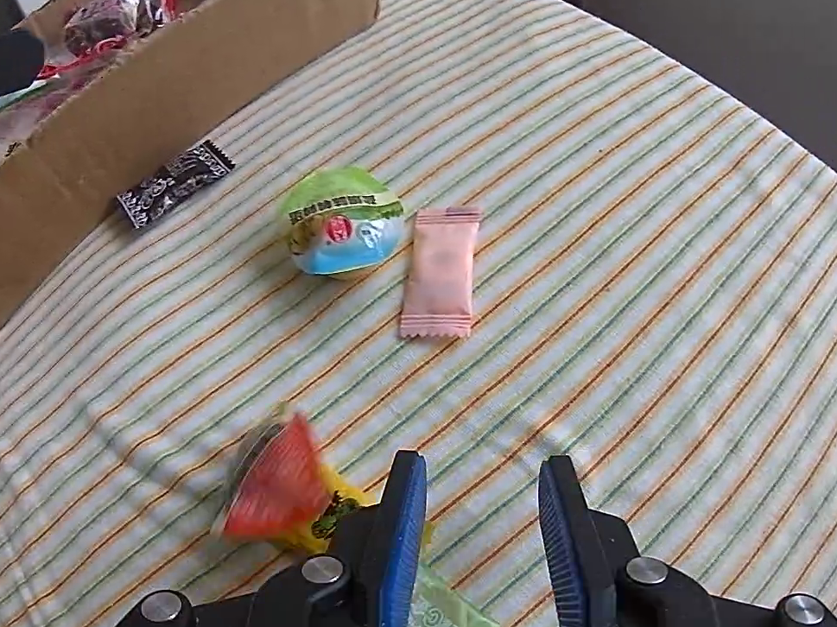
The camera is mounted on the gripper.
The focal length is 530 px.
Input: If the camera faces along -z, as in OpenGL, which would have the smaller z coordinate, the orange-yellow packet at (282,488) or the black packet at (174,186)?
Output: the black packet
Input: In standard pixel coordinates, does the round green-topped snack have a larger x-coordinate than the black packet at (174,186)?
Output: yes
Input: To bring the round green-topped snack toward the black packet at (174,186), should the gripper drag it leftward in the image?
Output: yes
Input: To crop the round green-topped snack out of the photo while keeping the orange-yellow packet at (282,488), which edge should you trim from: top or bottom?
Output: top
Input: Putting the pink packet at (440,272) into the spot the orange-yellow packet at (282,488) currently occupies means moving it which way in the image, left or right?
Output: left
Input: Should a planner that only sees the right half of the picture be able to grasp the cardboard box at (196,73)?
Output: no
